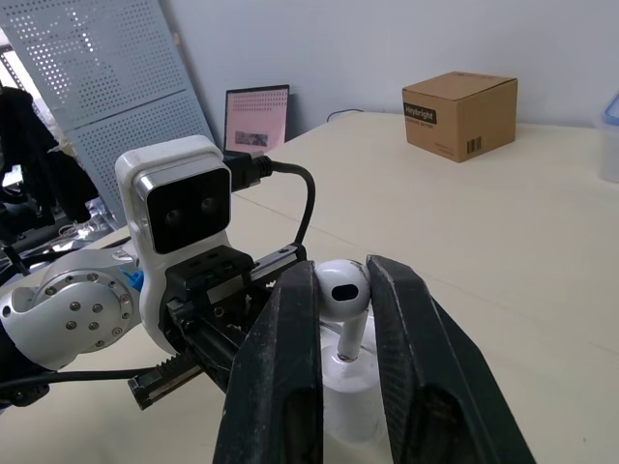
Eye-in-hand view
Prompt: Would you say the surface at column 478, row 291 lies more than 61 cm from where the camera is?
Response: no

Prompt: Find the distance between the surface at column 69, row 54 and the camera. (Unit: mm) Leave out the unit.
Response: 1200

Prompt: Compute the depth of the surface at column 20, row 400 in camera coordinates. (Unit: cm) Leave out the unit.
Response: 23.1

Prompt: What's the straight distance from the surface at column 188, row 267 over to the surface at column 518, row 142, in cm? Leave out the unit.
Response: 55.9

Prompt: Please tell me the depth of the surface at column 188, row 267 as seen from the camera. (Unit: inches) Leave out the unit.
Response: 7.4

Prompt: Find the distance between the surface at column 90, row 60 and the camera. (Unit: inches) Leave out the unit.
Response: 48.6

